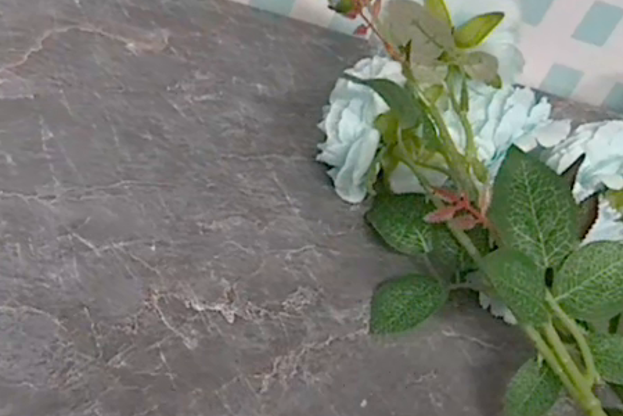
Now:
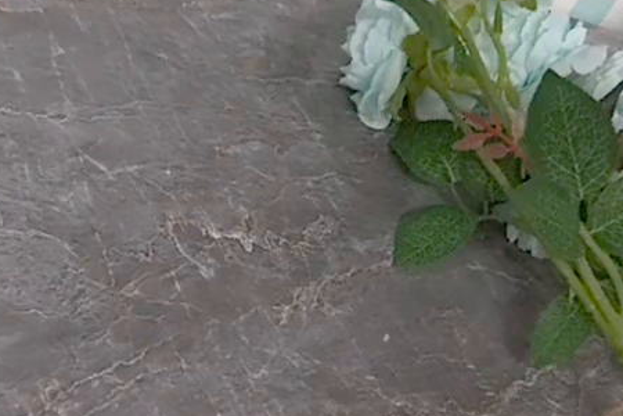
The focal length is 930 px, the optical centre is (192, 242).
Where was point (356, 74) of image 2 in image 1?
[332, 151]
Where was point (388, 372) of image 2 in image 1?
out of view
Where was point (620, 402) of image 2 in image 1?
out of view
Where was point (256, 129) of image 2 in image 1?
[237, 205]
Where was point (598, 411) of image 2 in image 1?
out of view
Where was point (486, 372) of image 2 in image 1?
out of view
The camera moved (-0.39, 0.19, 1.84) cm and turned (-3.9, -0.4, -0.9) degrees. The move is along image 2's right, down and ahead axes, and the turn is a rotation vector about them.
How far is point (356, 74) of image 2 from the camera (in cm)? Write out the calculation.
Same point in image 1: (332, 151)
Lens distortion: small, but non-square pixels can throw off triangulation
Estimated depth ≈ 43.3 cm
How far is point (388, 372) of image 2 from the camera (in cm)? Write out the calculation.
Same point in image 1: out of view, so can't triangulate
Estimated depth ≈ 34.6 cm
